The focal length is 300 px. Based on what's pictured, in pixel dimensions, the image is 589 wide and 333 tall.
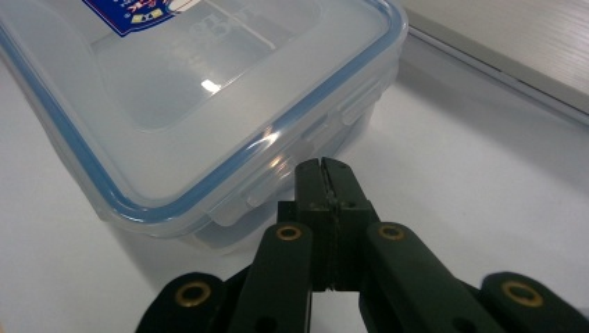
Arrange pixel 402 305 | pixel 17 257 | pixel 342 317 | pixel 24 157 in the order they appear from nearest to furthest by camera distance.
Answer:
pixel 402 305 < pixel 342 317 < pixel 17 257 < pixel 24 157

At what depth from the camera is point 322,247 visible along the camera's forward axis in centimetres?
7.9

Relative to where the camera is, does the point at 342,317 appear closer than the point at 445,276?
No

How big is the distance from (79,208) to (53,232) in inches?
0.64

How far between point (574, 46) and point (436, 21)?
0.241ft

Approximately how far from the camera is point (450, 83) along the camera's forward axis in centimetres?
17.9

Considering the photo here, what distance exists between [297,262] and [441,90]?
15.8 cm

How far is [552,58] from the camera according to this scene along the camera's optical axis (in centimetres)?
16.4

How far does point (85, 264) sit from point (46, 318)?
0.03 m

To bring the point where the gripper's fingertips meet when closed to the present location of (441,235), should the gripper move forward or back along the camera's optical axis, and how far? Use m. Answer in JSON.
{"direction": "forward", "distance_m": 0.028}

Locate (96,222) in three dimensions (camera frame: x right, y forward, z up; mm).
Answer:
(-103, 156, -30)

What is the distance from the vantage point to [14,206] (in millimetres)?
164

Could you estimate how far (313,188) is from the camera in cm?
9.1

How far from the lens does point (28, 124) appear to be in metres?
0.19

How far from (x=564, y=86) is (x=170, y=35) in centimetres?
24.3

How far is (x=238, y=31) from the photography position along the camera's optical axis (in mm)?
214

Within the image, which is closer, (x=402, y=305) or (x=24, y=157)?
(x=402, y=305)

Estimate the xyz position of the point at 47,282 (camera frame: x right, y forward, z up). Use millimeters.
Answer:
(-118, 144, -56)

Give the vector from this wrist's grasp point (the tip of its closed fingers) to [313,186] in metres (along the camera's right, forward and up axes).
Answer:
(-0.003, -0.020, 0.000)

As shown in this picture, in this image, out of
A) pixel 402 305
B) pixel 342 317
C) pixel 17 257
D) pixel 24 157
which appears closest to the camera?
pixel 402 305

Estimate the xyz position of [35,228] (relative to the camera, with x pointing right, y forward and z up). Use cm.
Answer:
(-13.6, 15.7, -3.3)

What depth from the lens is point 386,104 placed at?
176 mm

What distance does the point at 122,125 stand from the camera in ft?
0.60

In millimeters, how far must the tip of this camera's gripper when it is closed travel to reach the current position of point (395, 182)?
60

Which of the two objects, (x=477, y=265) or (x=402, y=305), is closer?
(x=402, y=305)

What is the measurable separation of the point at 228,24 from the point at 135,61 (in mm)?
70

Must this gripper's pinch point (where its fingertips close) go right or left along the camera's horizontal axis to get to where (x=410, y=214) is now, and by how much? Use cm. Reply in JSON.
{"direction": "right", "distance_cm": 4.8}
